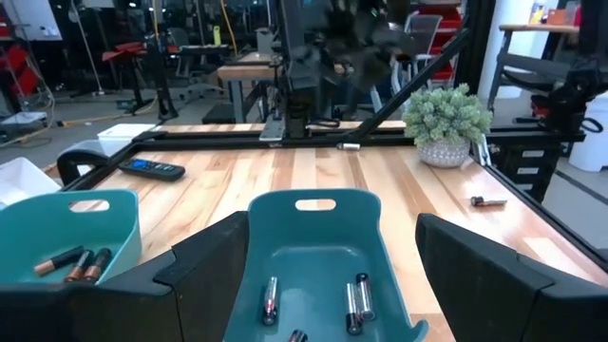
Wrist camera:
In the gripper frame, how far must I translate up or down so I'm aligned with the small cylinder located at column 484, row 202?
down: 14 centimetres

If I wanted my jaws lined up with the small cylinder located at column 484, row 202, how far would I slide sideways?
right: 26 centimetres

